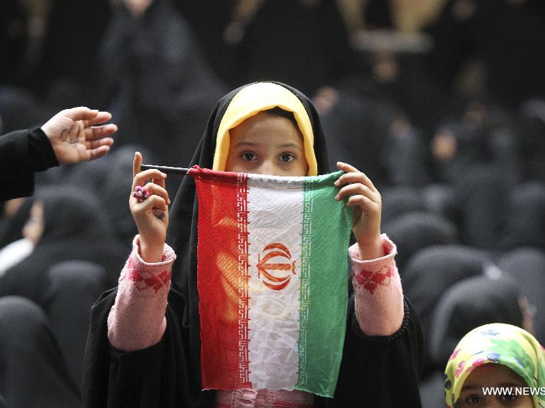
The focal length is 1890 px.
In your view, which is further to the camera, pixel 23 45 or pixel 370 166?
pixel 23 45

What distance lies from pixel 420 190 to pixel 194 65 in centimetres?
210

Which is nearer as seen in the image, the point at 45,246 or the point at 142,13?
the point at 45,246

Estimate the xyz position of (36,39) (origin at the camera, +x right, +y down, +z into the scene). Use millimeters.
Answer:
(-2354, -1640, 18854)

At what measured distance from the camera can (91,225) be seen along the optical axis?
10145 millimetres

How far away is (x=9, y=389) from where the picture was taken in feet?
23.0

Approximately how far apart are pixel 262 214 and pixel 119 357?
0.60 m

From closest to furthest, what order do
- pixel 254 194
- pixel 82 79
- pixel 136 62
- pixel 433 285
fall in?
1. pixel 254 194
2. pixel 433 285
3. pixel 136 62
4. pixel 82 79

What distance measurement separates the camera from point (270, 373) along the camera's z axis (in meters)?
4.97

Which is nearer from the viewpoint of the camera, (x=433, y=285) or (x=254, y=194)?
(x=254, y=194)

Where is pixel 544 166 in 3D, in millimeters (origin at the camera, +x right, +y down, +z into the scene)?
(2388, -329, 16568)

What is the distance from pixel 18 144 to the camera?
528 cm

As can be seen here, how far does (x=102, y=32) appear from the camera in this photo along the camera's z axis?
58.5ft

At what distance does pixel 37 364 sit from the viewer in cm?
707

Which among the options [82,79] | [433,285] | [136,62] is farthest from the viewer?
[82,79]

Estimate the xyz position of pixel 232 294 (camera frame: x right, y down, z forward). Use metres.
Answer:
(-0.11, 0.24, 5.02)

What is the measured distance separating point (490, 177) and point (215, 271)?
32.3 ft

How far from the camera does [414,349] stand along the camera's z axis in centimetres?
497

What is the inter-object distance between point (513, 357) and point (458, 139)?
11.7 meters

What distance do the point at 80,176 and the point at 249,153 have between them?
7.94m

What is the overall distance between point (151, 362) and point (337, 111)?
11.4 m

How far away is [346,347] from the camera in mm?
4980

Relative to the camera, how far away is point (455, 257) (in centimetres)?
949
